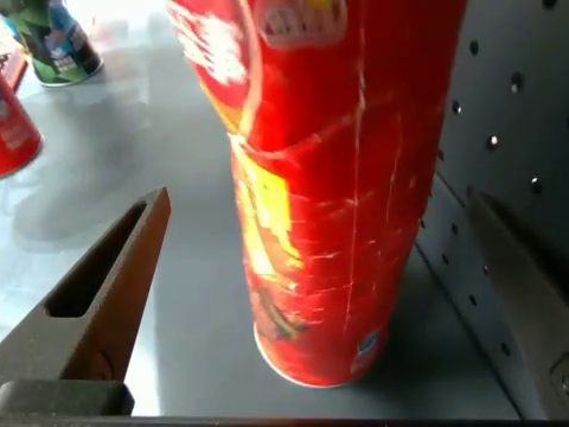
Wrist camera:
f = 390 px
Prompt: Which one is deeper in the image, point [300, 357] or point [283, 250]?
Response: point [300, 357]

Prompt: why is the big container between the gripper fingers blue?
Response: it's actually mostly red

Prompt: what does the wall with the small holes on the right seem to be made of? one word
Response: metal

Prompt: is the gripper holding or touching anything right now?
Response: no, its jaws are open around a container but don't appear to be touching it.

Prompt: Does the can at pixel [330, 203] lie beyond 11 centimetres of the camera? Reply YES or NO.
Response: NO

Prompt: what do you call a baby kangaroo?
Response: a joey

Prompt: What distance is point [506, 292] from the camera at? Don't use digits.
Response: ten centimetres

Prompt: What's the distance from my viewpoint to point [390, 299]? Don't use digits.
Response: thirteen centimetres

